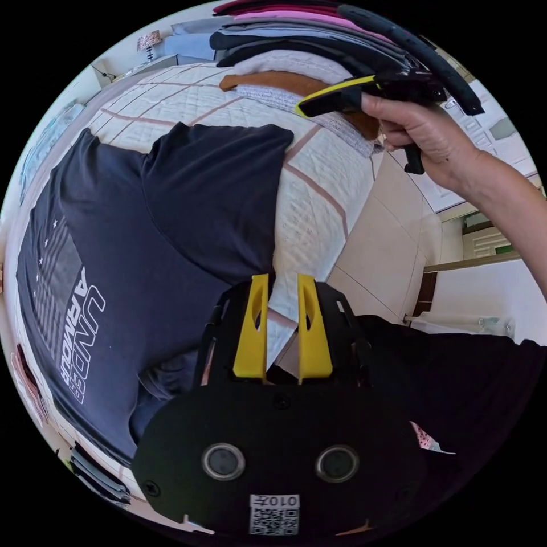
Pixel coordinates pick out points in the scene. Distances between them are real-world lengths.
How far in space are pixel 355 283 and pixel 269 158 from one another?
96.8 centimetres

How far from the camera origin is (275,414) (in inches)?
1.66

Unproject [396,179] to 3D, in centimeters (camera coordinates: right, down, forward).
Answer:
(123.9, -101.2, 115.3)

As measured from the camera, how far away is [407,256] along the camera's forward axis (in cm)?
118.9

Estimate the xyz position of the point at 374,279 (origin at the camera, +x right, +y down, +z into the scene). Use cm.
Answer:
(74.1, 0.8, 105.3)

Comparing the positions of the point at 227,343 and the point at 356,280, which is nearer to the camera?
the point at 227,343

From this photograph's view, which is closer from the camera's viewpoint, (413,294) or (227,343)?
(227,343)

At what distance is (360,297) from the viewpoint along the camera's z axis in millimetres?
1007

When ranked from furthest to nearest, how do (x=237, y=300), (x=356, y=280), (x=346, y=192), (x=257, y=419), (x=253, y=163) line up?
(x=356, y=280), (x=346, y=192), (x=253, y=163), (x=237, y=300), (x=257, y=419)

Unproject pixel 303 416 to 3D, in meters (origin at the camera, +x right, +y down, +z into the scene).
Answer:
(0.010, 0.046, 0.041)

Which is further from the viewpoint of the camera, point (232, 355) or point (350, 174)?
point (350, 174)

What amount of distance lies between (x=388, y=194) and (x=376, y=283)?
0.846m

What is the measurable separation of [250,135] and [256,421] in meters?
0.373

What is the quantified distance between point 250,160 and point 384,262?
1253mm

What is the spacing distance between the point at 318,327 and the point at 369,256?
46.61 inches

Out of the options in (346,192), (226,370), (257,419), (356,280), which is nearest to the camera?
(257,419)

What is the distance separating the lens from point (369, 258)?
3.415 ft

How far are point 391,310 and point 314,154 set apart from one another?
133.4 cm

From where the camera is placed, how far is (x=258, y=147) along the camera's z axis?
0.777ft

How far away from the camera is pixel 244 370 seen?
0.062 m

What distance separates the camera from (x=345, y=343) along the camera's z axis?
0.234ft

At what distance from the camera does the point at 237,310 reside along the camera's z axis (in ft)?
0.296

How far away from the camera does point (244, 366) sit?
64mm
